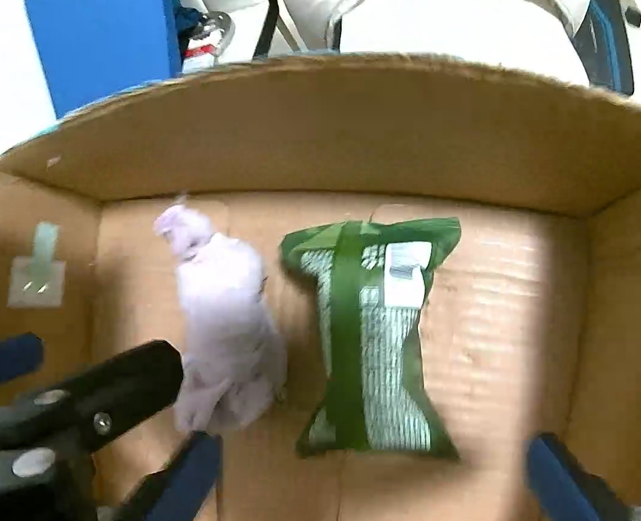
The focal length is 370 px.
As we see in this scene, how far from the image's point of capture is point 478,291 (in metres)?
0.209

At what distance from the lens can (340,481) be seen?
0.214 m

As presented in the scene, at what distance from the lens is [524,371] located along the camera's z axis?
0.641 ft

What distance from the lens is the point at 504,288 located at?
0.205 meters

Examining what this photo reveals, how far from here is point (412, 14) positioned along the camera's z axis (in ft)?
0.873

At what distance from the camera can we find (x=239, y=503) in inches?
8.99

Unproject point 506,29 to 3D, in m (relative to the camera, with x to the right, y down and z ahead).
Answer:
(0.157, -0.228, 0.265)

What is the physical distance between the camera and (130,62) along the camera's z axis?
364 mm

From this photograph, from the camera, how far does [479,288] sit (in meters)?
0.209

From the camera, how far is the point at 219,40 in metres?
0.375
